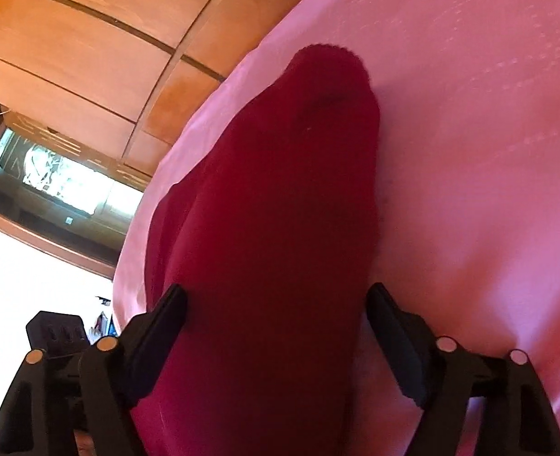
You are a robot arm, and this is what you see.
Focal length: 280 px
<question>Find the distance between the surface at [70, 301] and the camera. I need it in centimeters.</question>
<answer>177.8 centimeters</answer>
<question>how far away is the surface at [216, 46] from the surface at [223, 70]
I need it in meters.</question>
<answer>0.067 meters</answer>
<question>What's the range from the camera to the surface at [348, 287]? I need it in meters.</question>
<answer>0.116 meters</answer>
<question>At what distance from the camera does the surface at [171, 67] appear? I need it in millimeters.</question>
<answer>525 millimeters</answer>
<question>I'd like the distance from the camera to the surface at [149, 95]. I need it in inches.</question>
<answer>24.3 inches</answer>
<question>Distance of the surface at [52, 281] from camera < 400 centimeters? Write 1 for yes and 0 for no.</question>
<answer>1</answer>
